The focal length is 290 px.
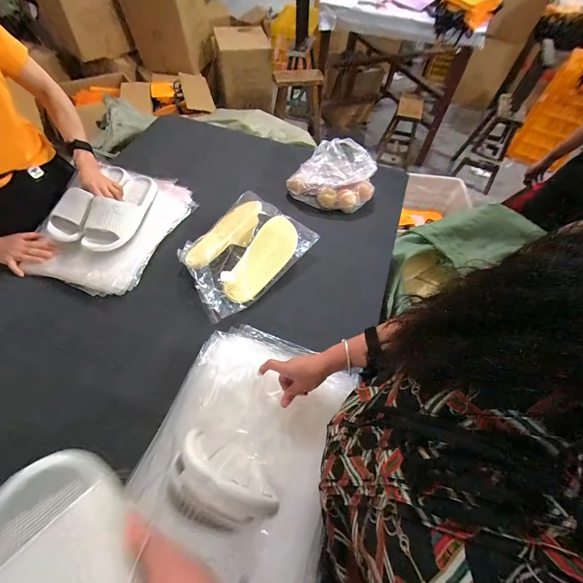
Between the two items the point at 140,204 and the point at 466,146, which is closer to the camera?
the point at 140,204

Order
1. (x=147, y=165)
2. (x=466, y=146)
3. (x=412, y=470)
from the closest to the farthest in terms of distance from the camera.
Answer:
(x=412, y=470), (x=147, y=165), (x=466, y=146)

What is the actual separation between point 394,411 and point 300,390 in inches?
10.69

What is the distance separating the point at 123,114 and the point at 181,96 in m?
1.138

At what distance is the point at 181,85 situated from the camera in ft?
6.939

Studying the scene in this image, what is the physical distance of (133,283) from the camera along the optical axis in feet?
2.371

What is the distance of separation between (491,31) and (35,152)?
2544 mm

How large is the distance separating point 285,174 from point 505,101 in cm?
173.8

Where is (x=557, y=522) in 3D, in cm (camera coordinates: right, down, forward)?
(14.5, 12.5, 15.6)

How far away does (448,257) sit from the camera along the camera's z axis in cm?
118.4

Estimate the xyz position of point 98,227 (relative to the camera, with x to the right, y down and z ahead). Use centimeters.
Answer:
(-49.9, -16.7, 74.3)

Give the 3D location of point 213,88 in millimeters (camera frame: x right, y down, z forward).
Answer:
(-646, -1680, 2375)

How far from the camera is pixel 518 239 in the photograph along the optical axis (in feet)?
3.675

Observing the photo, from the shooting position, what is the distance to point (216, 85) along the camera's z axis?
236.2 cm

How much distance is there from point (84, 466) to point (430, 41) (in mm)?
2564

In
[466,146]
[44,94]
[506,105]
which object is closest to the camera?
[44,94]

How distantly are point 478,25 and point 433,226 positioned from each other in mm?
1445

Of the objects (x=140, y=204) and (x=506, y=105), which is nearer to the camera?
(x=140, y=204)

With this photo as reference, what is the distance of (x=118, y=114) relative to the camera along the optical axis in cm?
117.3

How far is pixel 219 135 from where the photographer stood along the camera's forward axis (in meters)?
1.193

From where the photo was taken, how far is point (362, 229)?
0.926m

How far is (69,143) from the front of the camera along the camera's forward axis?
0.768 m
